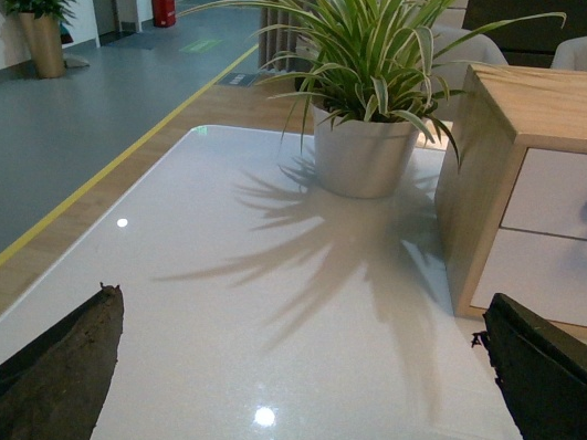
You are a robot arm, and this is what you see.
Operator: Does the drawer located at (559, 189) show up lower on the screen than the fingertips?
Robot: No.
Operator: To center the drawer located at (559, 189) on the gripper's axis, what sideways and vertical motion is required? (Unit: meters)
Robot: It's 0.246 m to the right and 0.100 m down in the gripper's frame.
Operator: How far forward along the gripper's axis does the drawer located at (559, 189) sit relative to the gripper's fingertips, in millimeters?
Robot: About 254 mm.
